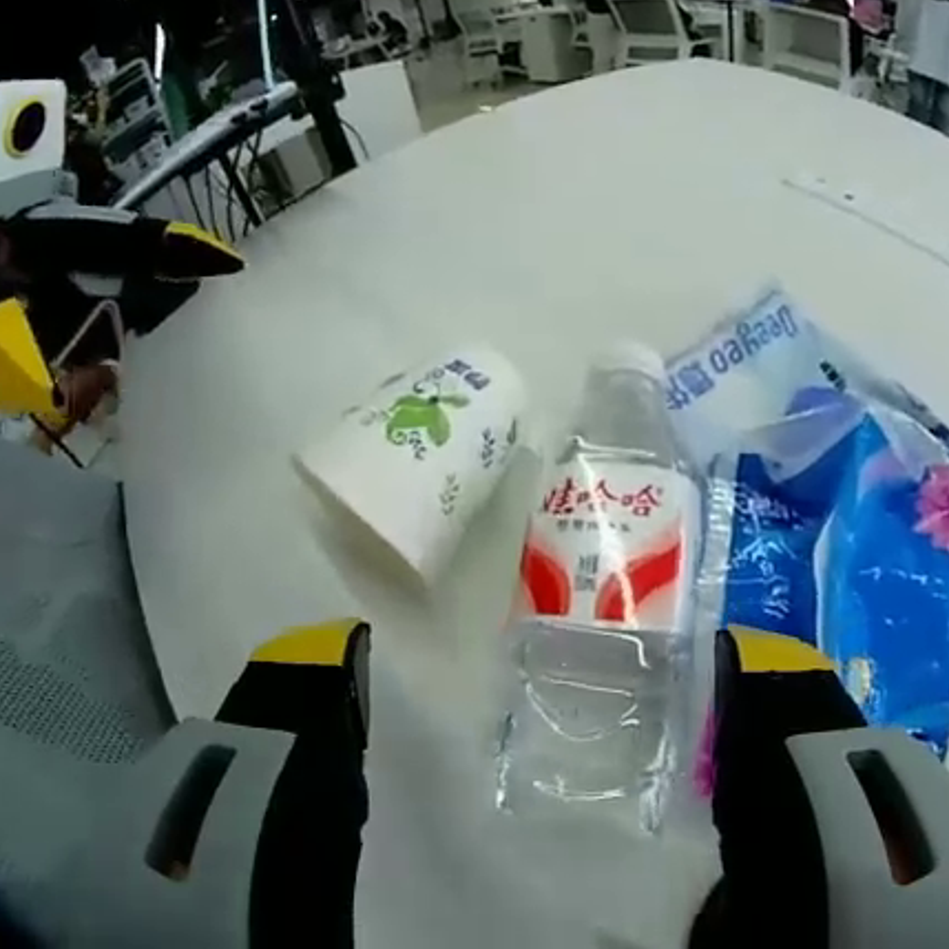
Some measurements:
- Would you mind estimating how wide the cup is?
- Approx. 2.2 in.
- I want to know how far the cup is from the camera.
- Approx. 5.6 in.
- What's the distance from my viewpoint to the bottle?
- Approx. 4.2 in.
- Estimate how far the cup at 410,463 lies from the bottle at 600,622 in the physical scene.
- Approx. 3.0 in.
